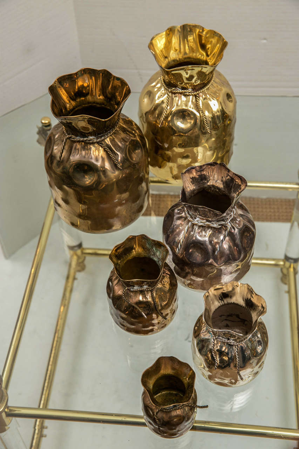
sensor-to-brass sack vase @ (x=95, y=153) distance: 120 cm
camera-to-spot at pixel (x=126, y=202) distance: 126 cm
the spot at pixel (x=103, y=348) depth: 148 cm
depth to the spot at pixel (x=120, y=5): 169 cm
